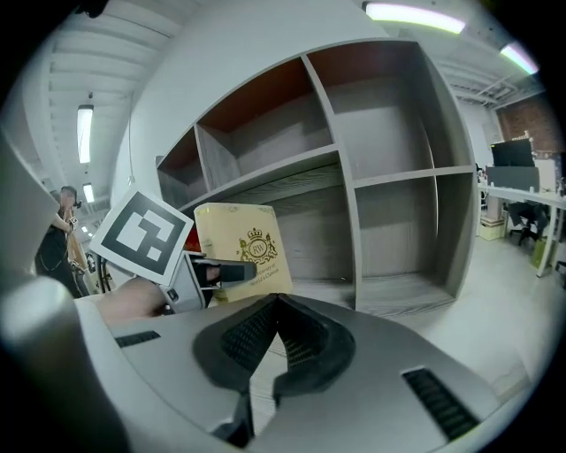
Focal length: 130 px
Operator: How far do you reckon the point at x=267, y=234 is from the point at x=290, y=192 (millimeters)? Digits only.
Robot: 146
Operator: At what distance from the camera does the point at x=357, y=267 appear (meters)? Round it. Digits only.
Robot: 0.21
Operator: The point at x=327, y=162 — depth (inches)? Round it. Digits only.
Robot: 10
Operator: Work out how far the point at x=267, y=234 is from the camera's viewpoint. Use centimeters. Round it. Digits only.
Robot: 24
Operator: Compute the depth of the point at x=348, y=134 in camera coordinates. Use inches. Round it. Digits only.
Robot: 10
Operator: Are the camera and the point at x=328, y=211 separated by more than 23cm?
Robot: yes
